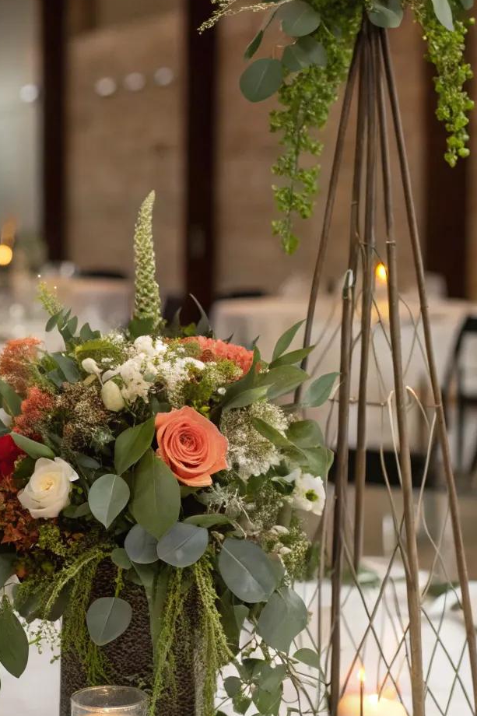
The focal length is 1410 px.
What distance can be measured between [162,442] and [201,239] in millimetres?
11367

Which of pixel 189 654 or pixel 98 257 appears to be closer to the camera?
pixel 189 654

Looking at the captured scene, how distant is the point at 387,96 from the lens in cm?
140

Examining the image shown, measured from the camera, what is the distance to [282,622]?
1274mm

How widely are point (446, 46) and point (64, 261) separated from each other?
14472 millimetres

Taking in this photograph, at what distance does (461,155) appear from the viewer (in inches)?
56.1

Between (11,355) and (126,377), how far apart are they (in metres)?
0.16

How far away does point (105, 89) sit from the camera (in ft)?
47.2

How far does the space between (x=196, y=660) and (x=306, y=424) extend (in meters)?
0.25

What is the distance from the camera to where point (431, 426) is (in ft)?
4.57

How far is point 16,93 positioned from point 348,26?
16.3m

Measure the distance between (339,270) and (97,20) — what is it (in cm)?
591

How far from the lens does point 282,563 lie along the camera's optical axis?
131cm

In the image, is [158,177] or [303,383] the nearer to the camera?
[303,383]

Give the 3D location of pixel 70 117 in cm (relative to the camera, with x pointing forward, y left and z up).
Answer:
(1535, 184, 263)

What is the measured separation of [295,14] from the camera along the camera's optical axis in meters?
1.36

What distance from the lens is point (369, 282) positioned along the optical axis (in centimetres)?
138

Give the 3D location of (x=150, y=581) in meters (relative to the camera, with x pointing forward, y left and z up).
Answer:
(1.26, 0.08, -0.20)

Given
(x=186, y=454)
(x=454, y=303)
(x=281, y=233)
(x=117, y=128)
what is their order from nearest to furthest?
(x=186, y=454), (x=281, y=233), (x=454, y=303), (x=117, y=128)

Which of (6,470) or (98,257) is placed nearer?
(6,470)

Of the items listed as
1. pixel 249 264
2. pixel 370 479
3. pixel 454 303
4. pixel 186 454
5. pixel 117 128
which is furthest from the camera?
pixel 117 128

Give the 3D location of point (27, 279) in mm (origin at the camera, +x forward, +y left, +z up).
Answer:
(7787, 1169, 438)

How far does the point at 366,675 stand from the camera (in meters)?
1.44
